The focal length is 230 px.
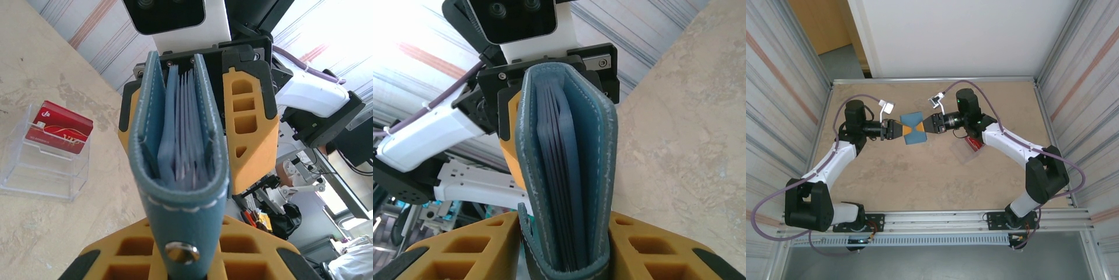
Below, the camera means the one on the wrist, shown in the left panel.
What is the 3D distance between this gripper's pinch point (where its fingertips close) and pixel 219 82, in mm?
96

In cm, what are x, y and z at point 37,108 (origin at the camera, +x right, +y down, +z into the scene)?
(-27.8, -5.6, 42.4)

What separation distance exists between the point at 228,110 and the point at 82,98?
1.728 ft

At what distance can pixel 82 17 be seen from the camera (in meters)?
0.685

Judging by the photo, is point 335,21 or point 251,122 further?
point 335,21

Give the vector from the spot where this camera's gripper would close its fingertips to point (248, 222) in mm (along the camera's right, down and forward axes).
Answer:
(255, 302, 811)

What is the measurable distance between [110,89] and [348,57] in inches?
29.60

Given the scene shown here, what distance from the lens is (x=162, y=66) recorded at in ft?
0.488

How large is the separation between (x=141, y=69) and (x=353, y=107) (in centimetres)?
37.3

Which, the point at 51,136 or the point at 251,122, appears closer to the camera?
the point at 251,122

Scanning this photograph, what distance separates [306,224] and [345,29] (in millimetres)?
2886

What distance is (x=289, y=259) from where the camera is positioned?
58 mm

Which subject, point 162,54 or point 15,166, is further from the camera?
point 15,166

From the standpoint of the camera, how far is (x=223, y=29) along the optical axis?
0.497 ft

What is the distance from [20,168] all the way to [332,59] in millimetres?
860

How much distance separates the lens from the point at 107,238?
0.232 ft

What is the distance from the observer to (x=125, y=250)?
7.3 cm

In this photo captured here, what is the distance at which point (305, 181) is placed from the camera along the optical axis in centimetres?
98.6

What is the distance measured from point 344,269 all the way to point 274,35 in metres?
2.721

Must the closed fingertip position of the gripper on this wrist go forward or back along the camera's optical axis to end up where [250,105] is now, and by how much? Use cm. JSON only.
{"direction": "forward", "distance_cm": 2.6}

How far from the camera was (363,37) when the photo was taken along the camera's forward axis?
68.2cm

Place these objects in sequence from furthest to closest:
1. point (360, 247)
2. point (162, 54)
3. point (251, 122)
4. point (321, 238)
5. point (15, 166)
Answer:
point (321, 238) > point (360, 247) > point (15, 166) > point (162, 54) > point (251, 122)

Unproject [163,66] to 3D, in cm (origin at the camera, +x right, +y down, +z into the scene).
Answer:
(-1.4, -4.7, 14.9)

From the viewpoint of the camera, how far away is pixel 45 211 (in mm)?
326

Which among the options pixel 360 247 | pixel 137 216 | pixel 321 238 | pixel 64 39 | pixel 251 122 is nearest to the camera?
pixel 251 122

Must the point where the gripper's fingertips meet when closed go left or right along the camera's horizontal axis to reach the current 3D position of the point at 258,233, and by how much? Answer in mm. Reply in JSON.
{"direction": "right", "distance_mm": 23}

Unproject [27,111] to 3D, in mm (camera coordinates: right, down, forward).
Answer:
(-282, -48, 404)
